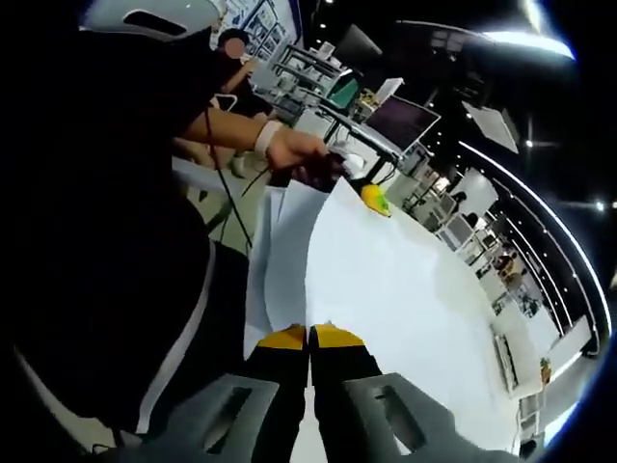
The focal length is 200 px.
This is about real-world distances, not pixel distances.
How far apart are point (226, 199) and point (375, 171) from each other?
0.722m

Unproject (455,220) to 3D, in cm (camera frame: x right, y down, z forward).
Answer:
(215.1, -20.7, 243.3)

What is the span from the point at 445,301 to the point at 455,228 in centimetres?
275.7

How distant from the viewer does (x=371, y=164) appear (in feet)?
6.671

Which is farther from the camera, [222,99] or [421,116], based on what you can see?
[222,99]

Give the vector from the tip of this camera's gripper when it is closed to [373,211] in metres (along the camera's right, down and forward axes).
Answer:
(0.081, -0.088, 0.153)

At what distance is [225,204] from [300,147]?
19.5 centimetres

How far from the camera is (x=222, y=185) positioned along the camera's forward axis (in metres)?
0.364

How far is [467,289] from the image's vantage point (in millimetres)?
570

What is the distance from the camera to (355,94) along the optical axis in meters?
1.232

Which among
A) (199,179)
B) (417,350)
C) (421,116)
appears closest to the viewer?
(417,350)

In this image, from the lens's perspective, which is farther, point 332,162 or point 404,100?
point 404,100

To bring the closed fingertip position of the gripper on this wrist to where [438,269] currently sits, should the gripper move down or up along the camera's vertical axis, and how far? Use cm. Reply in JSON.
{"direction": "down", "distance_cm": 4.4}

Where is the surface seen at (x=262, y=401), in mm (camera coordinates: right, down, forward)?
(-14, 52, 46)

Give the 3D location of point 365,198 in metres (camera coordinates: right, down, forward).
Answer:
(0.080, -0.051, 0.277)

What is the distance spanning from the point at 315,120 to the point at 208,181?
1622mm

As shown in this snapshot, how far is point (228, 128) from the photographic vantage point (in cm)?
29.1

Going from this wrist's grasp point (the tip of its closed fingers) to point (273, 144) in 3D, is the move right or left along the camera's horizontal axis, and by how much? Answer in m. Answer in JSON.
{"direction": "left", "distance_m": 0.068}

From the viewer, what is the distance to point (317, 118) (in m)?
1.639

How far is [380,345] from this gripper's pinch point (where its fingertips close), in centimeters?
10.9

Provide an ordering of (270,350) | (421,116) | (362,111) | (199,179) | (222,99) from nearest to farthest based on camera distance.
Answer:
1. (270,350)
2. (199,179)
3. (421,116)
4. (222,99)
5. (362,111)

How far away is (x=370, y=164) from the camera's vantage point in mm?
2032

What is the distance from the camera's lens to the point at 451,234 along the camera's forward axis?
2.478 m

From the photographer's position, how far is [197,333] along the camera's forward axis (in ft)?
0.603

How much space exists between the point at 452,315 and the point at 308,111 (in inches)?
73.75

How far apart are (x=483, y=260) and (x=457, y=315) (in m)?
4.101

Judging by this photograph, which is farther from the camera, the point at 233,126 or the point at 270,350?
the point at 233,126
